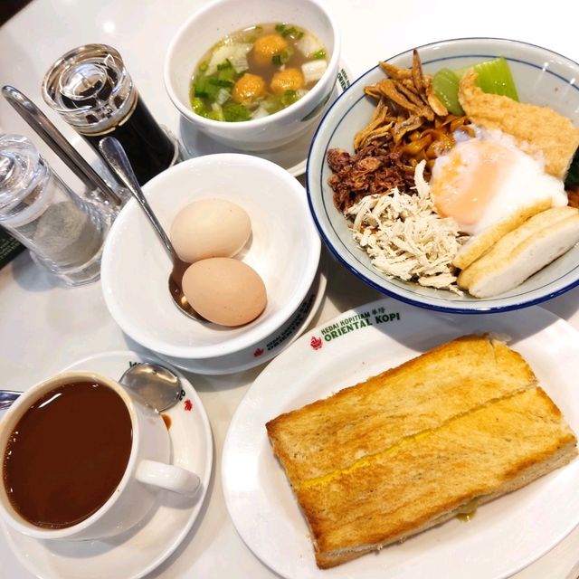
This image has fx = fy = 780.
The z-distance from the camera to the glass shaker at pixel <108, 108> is fifty centimetres.
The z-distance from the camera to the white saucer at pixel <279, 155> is fifty-four centimetres.
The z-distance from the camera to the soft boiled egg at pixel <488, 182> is forty-seven centimetres.
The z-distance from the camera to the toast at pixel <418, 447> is forty-four centimetres.
